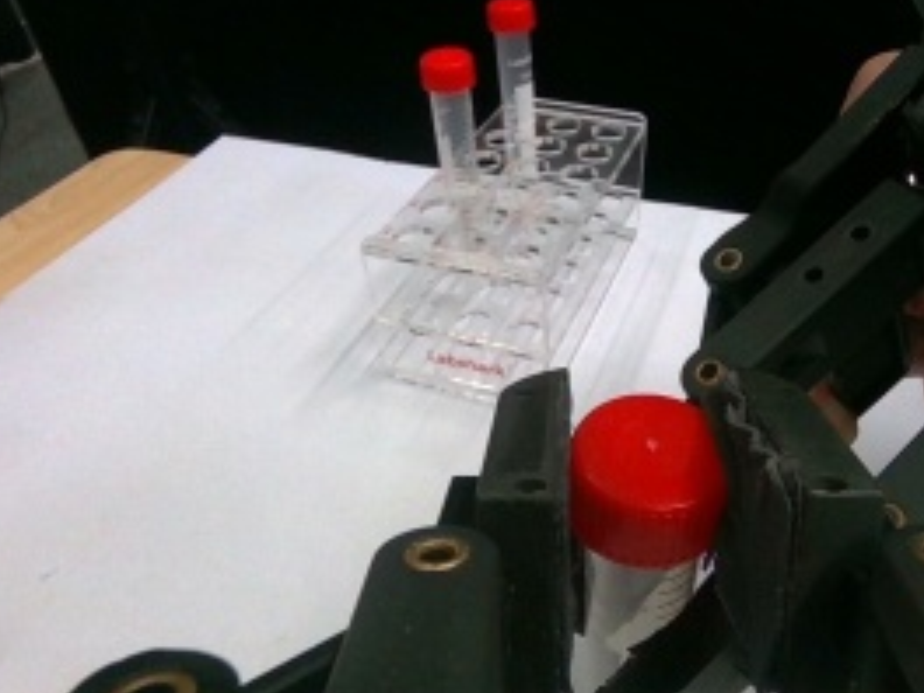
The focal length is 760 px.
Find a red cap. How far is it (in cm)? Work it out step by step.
Position in the image: (649, 491)
Edges: (649, 397), (649, 565)
Size in the image = 565 - 397 = 168 px
Physical size ≈ 2.0 cm
Depth = focal length * physical size / size in the image = 760 * 2.0 / 168 = 9.0 cm
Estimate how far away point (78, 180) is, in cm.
52.4
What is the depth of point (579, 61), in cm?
93.4
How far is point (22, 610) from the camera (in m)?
0.267
